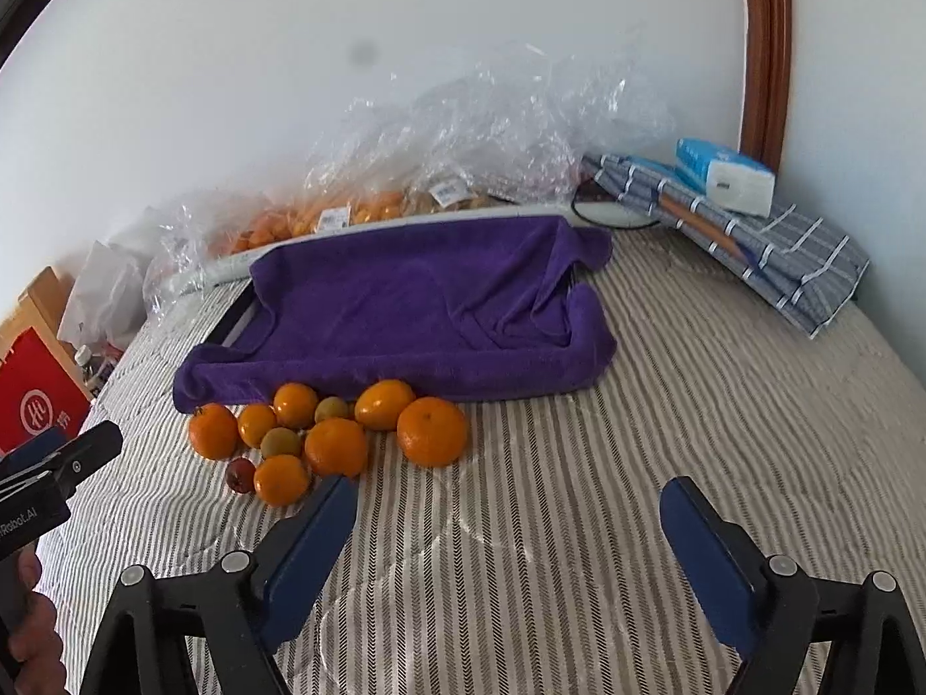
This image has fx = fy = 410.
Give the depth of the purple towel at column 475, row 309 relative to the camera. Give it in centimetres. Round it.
About 33 cm.
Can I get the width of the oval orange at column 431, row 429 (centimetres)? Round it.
Maybe 4 cm.
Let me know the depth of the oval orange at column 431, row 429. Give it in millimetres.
Maybe 225 mm.
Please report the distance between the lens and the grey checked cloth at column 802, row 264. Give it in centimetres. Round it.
Estimated at 30 cm.
